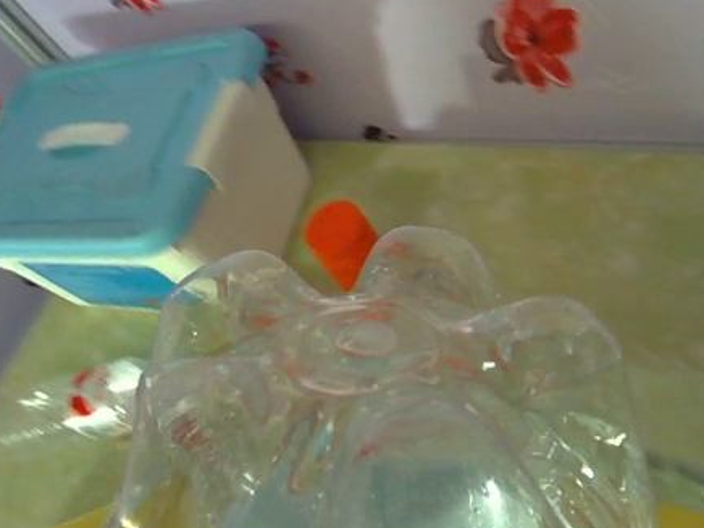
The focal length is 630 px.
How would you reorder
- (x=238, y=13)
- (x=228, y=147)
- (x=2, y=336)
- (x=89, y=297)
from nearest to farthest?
(x=228, y=147) < (x=238, y=13) < (x=89, y=297) < (x=2, y=336)

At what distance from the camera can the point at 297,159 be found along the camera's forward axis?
66.1 centimetres

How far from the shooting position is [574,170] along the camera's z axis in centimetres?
57.5

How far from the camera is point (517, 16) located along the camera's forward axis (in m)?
0.515

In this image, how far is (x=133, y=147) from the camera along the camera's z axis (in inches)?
21.60

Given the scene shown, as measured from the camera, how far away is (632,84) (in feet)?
1.735

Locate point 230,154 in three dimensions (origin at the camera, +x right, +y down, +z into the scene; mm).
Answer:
(-101, -91, 524)

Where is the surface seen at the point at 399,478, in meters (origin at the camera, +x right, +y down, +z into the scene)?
(0.006, 0.025, 0.074)

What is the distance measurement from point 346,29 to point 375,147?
5.41 inches

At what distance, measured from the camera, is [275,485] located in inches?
3.01

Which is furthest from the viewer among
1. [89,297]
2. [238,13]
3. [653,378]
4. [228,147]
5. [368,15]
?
[89,297]

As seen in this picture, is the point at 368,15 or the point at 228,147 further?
the point at 368,15

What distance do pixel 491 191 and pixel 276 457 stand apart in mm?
550

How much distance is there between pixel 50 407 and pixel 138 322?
0.122 metres

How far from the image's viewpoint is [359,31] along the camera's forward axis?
594mm

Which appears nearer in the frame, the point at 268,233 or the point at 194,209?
the point at 194,209

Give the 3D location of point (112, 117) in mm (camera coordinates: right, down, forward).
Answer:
(-223, -137, 592)

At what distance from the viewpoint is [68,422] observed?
0.589 metres

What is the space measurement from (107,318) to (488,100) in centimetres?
47.8

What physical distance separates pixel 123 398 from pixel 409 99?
402 millimetres

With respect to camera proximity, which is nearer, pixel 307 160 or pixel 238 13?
pixel 238 13

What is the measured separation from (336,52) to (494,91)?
161 mm

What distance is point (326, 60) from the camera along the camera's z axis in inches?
25.30
